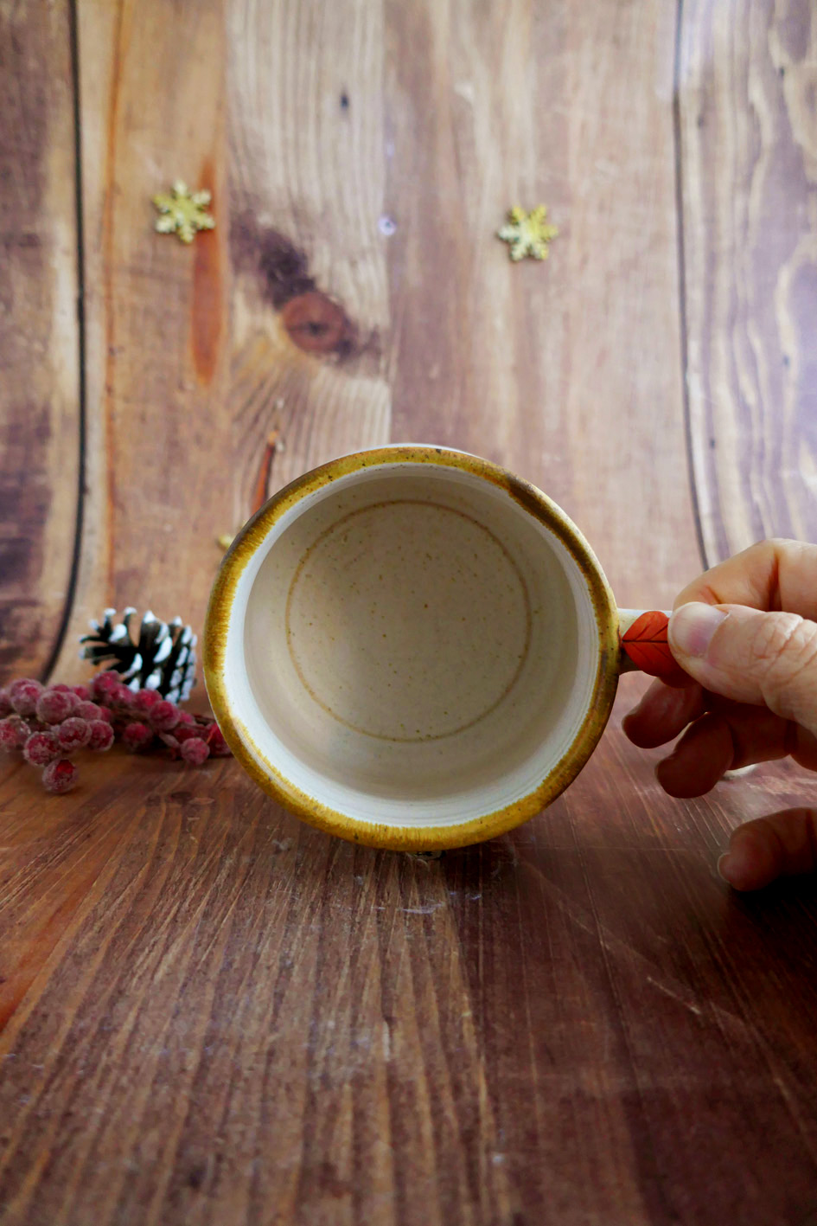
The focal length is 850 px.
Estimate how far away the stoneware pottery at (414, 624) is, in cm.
21.5
